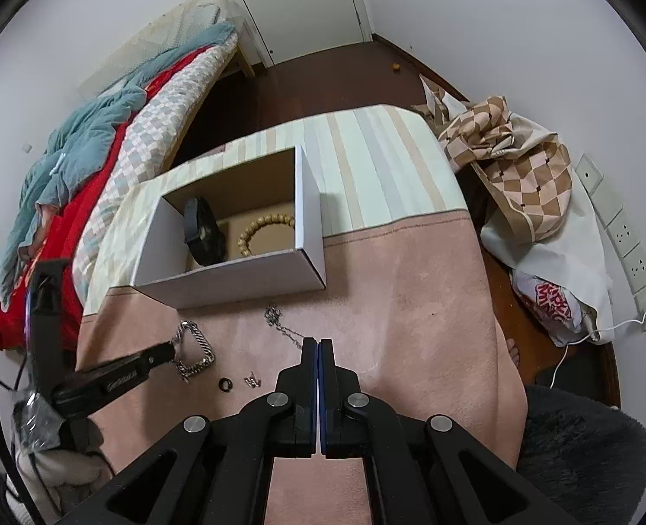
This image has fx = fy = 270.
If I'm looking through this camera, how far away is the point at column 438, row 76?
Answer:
roughly 103.0cm
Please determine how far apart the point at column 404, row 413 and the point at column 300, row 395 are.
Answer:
roughly 13.3cm
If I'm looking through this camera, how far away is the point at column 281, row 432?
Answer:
roughly 6.6cm
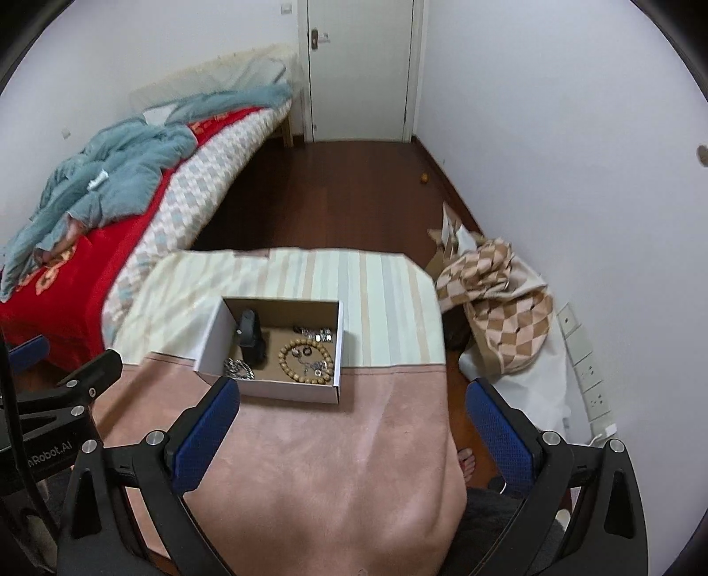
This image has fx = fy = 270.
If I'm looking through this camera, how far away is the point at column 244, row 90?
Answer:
roughly 141.8cm
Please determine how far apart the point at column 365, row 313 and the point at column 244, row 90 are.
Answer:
roughly 199.5cm
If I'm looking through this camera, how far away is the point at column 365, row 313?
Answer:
roughly 43.3cm
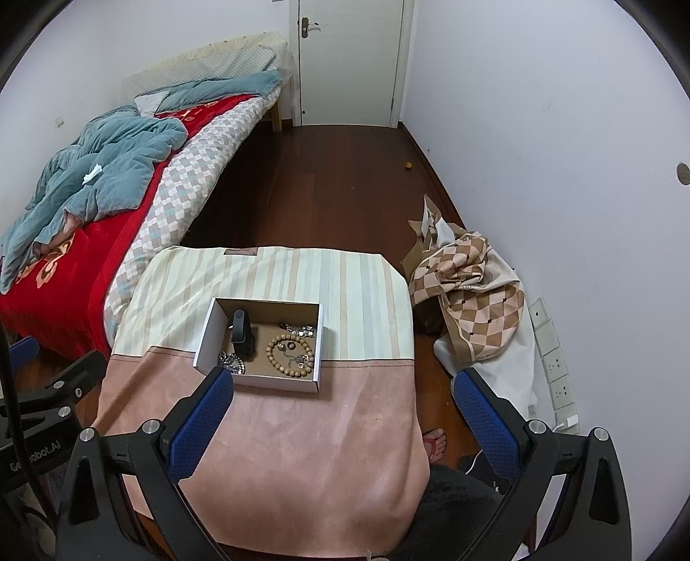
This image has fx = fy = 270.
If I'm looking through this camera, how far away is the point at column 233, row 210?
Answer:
roughly 130.0cm
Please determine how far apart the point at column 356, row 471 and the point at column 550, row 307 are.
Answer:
roughly 71.1cm
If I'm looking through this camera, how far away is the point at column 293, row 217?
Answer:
roughly 128.1cm
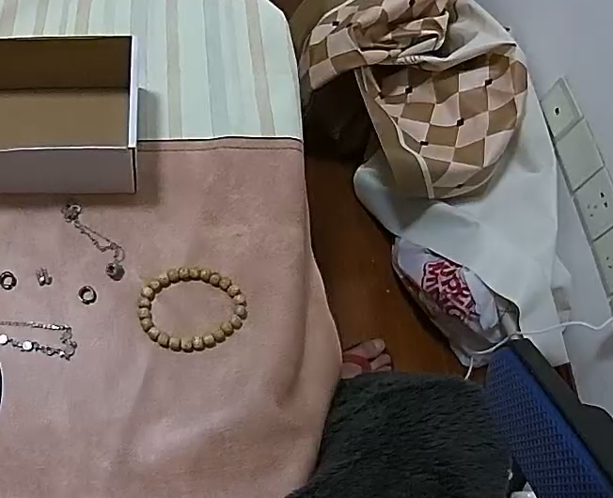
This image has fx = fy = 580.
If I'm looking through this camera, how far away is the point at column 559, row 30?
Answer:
roughly 84.9cm
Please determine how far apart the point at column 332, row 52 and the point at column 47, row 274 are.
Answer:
roughly 57.6cm
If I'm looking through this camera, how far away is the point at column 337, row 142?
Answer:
roughly 103.1cm
